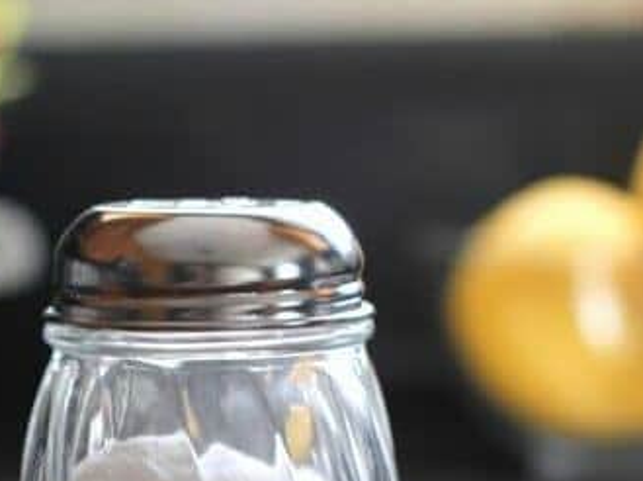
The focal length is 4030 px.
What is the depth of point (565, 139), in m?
1.36
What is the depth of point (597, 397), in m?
1.19
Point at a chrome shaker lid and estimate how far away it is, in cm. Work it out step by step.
Pixel: (208, 264)
Opposite edges: (55, 268), (360, 264)
Apparent size = √((360 − 55)² + (268 − 264)²) = 305 px
True size ≈ 5.4 cm
Depth = focal length × true size ÷ apparent size = 4030 × 5.4 ÷ 305 = 71.4 cm
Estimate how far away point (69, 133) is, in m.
1.41
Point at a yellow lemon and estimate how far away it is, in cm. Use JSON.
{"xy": [575, 315], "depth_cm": 118.9}
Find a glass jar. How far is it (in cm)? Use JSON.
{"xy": [210, 478], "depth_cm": 71.8}
